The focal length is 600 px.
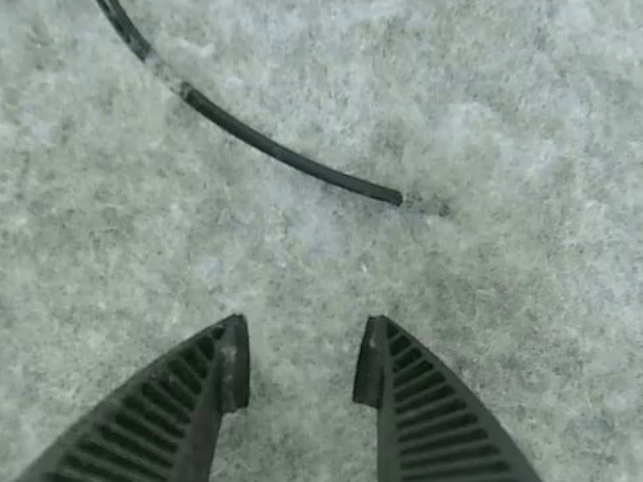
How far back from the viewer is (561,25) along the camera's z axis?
15.9 centimetres

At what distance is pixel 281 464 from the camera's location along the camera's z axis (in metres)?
0.130

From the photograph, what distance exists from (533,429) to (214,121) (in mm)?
107

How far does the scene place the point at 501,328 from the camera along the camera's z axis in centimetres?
15.0

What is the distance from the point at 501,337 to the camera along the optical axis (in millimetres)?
150

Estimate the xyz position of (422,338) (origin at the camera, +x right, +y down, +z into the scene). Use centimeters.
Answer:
(2.4, 2.3, 14.3)

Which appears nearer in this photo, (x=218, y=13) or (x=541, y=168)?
(x=218, y=13)

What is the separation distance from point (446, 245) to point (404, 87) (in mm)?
39

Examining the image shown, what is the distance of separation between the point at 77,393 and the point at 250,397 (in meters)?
0.035

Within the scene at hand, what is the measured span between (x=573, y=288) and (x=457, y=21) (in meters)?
0.074

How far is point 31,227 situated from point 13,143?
0.016 meters

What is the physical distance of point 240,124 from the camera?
0.427ft

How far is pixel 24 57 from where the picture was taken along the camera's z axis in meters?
0.115

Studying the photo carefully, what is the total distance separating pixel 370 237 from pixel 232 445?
0.055 meters

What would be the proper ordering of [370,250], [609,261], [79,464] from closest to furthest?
[79,464] < [370,250] < [609,261]

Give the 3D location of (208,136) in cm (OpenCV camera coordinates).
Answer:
(-2.4, -2.2, 12.7)

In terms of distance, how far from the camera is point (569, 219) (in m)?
0.158

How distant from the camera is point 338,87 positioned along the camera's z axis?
138 mm

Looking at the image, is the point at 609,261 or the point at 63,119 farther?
the point at 609,261

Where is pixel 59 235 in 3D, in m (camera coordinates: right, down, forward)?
(-0.051, -0.001, 0.116)

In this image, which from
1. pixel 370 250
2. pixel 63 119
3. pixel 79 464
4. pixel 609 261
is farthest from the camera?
pixel 609 261

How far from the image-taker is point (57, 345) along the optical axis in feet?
0.379
